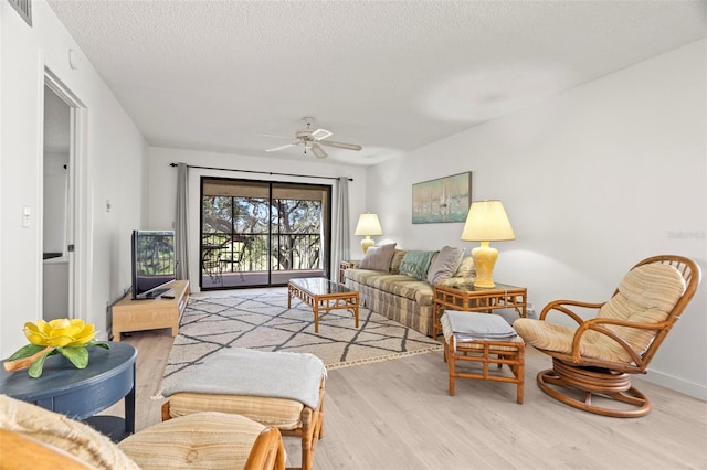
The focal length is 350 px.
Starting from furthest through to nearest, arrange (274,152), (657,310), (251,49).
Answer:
(274,152), (251,49), (657,310)

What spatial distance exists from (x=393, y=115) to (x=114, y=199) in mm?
3173

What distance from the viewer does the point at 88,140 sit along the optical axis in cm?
284

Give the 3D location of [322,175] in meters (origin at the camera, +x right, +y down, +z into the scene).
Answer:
(-0.62, -1.17, 6.87)

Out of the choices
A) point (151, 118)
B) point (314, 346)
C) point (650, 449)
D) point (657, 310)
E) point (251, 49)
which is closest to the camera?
point (650, 449)

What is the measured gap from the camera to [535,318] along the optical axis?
3586 mm

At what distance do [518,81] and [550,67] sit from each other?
0.29 m

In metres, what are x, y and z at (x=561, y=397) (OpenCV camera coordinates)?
(1.35, 1.05, 2.24)

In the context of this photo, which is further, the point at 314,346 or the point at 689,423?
the point at 314,346

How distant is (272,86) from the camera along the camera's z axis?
3262mm

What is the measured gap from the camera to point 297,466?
5.43ft

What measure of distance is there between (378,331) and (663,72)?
331 centimetres

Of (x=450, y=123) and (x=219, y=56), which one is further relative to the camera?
(x=450, y=123)

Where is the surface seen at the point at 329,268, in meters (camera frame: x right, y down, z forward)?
(-0.48, 0.69, 7.06)

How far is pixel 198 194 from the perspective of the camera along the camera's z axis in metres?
6.05

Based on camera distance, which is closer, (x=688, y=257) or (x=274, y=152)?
(x=688, y=257)

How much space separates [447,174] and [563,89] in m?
1.85

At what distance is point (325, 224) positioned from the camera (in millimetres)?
7176

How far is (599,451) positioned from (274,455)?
5.56ft

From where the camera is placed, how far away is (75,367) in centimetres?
129

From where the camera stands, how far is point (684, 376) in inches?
97.3

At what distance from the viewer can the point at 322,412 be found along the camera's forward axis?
5.73 feet

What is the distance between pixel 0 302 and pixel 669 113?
14.3ft
